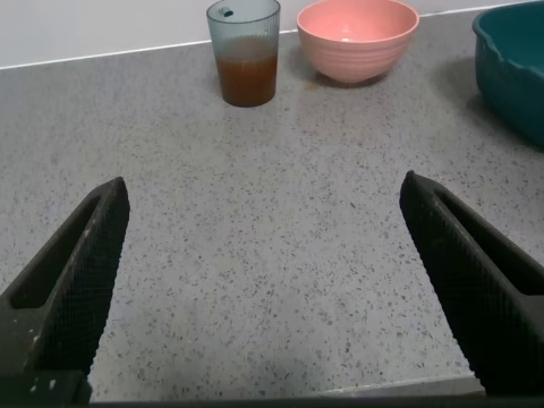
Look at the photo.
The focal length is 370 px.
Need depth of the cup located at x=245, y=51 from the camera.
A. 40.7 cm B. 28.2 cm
A
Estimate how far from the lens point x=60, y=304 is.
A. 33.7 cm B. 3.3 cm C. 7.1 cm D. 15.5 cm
C
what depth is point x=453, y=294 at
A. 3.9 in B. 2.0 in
A
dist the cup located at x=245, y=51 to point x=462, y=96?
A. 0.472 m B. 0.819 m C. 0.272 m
C
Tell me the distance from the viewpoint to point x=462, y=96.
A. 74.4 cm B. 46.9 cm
B
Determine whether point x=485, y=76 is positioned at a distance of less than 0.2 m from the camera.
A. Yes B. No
B
